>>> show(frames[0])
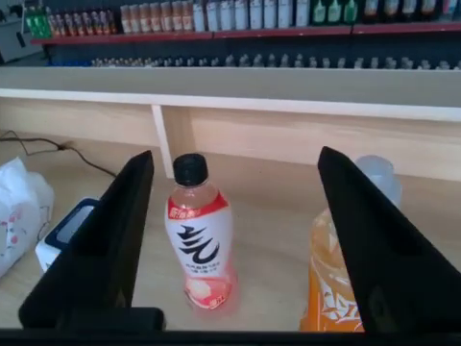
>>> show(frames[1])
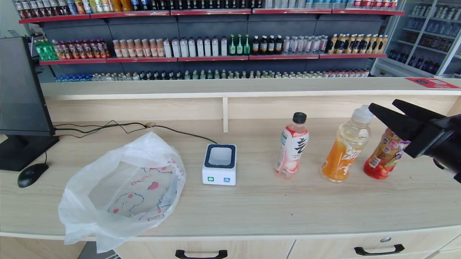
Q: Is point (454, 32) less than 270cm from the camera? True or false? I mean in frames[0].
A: true
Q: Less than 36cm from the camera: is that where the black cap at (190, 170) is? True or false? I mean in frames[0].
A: true
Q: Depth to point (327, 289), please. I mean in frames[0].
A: approximately 25.1cm
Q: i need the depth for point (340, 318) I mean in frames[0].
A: approximately 25.5cm
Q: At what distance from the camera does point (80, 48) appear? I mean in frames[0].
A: approximately 234.2cm
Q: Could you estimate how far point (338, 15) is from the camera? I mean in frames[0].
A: approximately 166.5cm
